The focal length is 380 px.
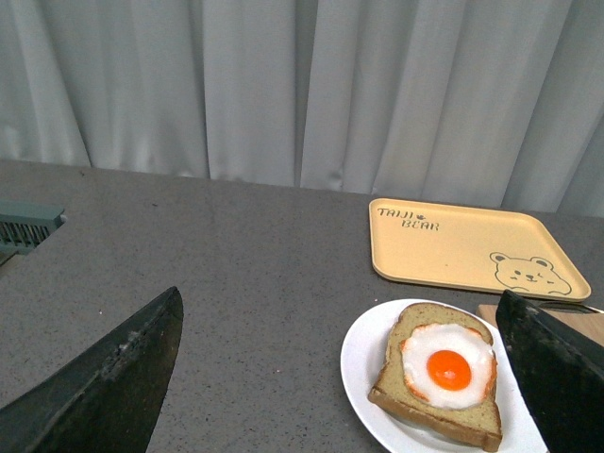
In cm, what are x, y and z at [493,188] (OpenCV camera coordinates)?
(37.0, -8.4, 72.5)

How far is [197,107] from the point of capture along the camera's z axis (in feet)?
2.31

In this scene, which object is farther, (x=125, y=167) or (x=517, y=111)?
(x=125, y=167)

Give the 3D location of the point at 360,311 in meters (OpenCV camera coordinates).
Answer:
(0.076, 0.102, 0.480)

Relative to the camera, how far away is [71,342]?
414 mm

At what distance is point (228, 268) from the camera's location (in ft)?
1.76

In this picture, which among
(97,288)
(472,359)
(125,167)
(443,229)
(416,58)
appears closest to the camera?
(472,359)

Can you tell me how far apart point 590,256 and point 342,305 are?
0.45 meters

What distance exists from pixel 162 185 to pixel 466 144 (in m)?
0.58

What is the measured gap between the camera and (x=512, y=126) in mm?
655

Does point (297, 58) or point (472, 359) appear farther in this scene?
point (297, 58)

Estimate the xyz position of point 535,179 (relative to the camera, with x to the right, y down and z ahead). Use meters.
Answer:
(0.449, -0.100, 0.717)

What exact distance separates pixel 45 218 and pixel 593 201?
100.0 centimetres

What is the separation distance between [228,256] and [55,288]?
0.746 feet

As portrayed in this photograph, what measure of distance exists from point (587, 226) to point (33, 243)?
1.01 metres

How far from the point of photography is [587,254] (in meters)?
0.63

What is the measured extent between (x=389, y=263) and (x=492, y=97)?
0.34 m

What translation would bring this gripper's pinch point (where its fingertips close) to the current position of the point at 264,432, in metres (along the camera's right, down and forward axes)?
(-0.044, 0.165, 0.239)

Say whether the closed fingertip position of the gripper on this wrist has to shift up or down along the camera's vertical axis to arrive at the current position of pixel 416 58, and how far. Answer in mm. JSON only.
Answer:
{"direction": "up", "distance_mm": 295}

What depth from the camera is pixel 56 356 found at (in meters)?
0.40

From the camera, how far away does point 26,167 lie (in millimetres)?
761

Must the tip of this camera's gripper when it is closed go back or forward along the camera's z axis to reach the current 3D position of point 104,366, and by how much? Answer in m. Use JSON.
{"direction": "back", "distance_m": 0.034}

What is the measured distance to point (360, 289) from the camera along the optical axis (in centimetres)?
51.7

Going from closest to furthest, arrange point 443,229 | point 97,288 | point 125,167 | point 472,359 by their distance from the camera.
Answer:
1. point 472,359
2. point 97,288
3. point 443,229
4. point 125,167

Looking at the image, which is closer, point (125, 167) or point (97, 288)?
point (97, 288)

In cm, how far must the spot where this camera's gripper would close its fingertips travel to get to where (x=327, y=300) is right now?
39.8

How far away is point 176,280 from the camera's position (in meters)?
0.51
